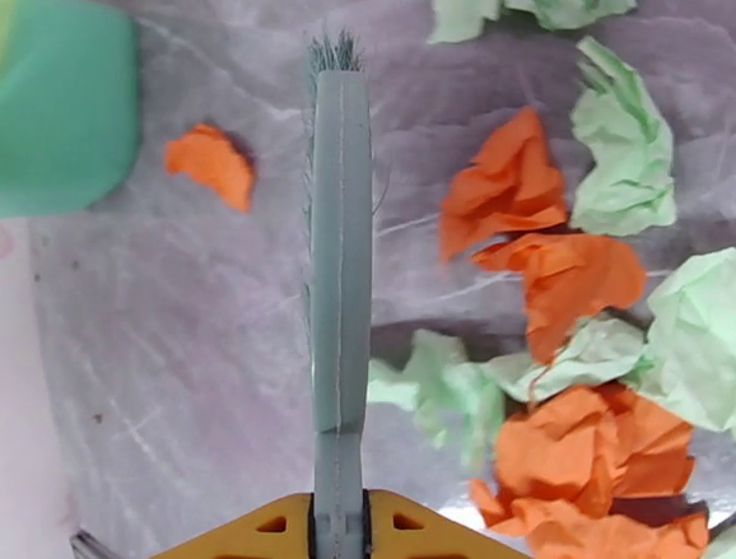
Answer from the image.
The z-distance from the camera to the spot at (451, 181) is 0.249 meters.
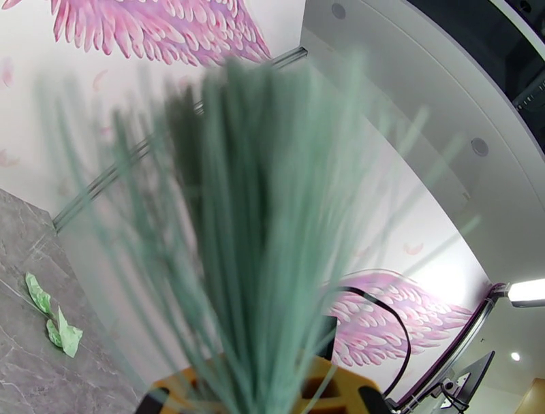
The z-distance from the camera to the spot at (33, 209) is 0.537 meters.
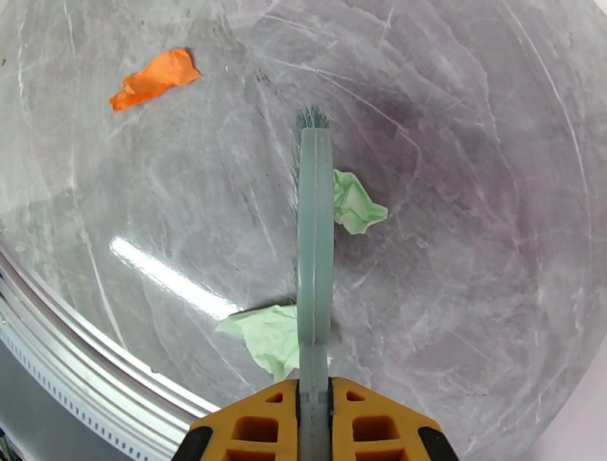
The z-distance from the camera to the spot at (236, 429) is 0.066 meters.
